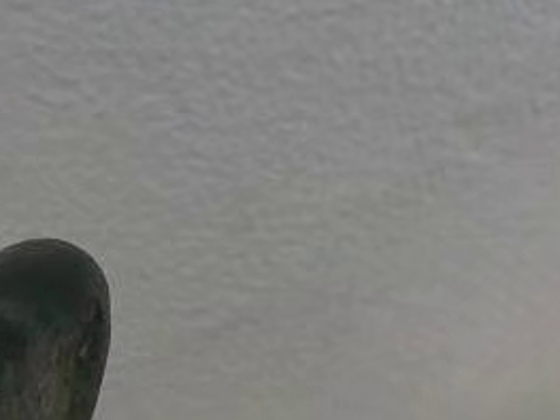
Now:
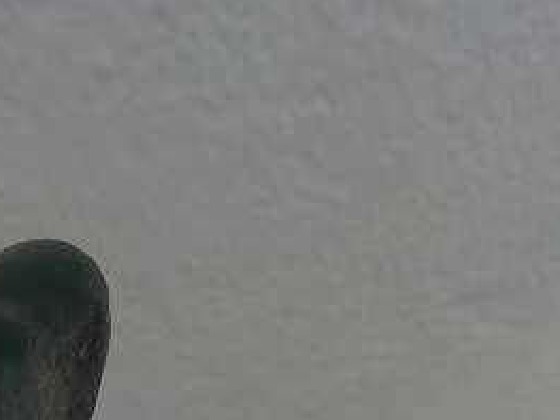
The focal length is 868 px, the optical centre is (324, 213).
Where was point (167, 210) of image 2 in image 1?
out of view
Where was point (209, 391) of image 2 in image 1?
[214, 194]
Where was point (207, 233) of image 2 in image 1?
[227, 22]
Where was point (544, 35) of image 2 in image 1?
out of view
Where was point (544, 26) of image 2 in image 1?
out of view
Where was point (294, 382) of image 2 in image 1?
[295, 193]
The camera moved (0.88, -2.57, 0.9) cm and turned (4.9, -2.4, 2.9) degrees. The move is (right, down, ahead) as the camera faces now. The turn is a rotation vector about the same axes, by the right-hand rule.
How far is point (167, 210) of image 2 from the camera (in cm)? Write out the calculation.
Match in image 1: out of view, so can't triangulate
Depth by eye: about 15.9 cm
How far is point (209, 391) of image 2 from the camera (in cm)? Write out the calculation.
Match in image 1: (214, 194)
Lens distortion: small
Corrected for the turn = (214, 194) rotated by (-4.9, 2.4, -2.9) degrees = (252, 273)
Parallax in y = 273 - 391 = -118 px
Pixels from centre = 273 - 213 = 60 px
Depth = (focal length * move down - pixels from centre * move ahead) / parallax = (868 * (-2.57) - 60 * 0.9) / (-118) = (-2230.76 - 54) / (-118) = -2284.76 / (-118) = 19.4 cm
